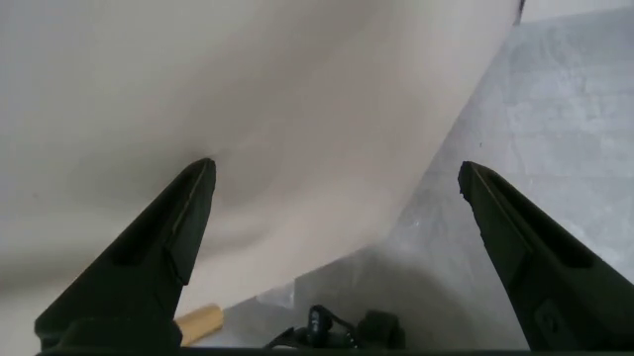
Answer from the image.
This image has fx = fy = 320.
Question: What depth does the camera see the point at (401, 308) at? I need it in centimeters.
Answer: around 62.7 cm

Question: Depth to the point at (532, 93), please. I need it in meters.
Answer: around 0.540 m

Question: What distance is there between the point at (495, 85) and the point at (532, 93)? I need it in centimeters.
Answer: around 5.8 cm

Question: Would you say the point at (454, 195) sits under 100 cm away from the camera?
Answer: yes

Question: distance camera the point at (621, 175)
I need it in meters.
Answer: around 0.484 m

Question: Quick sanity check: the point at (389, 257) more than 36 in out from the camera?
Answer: no

